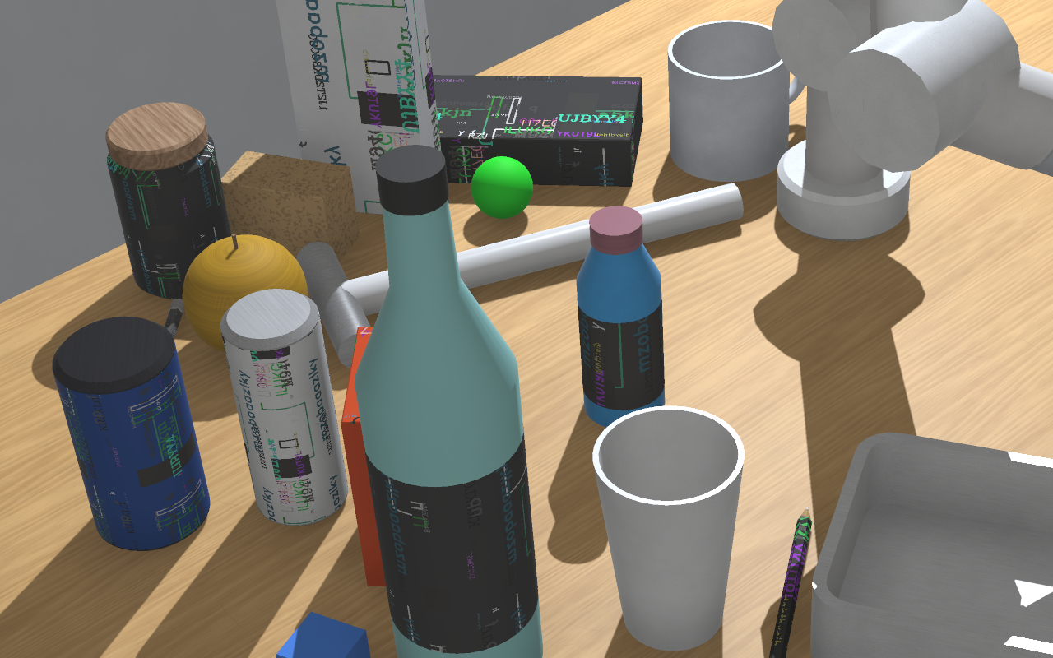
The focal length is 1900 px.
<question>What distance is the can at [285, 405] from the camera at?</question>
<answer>3.4 feet.</answer>
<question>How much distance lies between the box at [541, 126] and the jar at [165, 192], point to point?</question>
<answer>0.9 feet.</answer>
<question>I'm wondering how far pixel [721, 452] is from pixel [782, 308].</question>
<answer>0.9 feet.</answer>
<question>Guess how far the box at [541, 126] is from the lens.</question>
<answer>4.4 feet.</answer>
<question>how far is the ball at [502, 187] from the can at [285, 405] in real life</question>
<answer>1.0 feet.</answer>
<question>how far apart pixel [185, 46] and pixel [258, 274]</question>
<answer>1.3 feet.</answer>
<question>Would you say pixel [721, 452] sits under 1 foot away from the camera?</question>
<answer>No.</answer>
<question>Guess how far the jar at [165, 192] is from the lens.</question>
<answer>4.0 feet.</answer>
